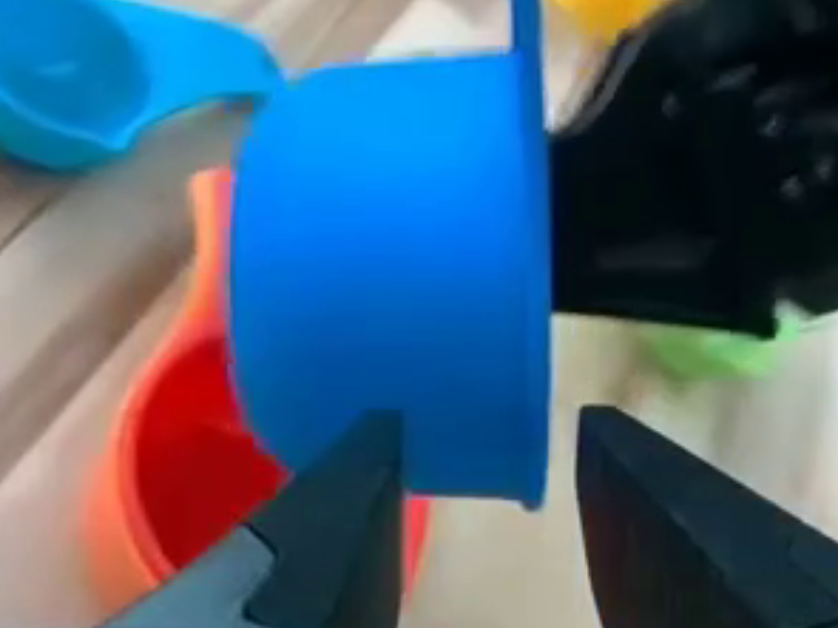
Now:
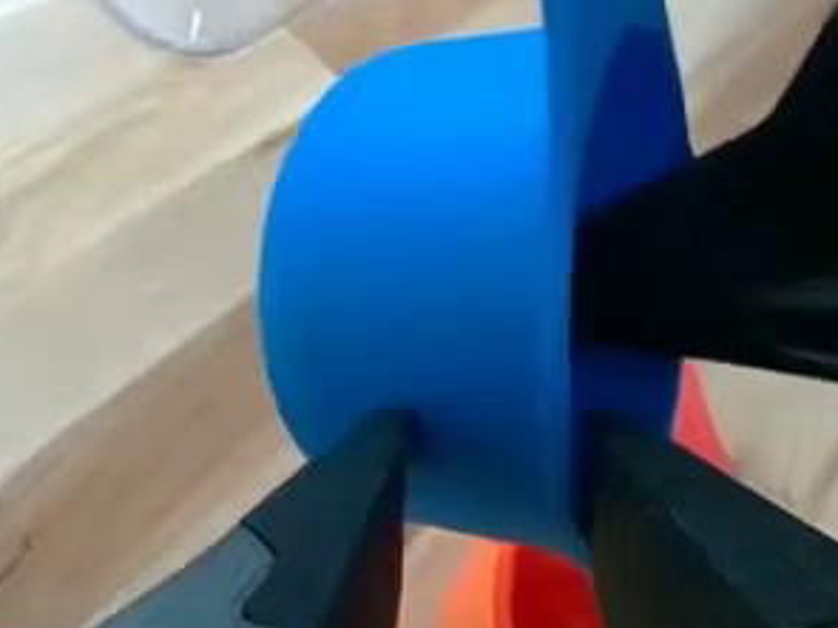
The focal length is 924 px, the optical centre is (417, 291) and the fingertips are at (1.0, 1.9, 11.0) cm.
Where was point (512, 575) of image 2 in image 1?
[138, 419]
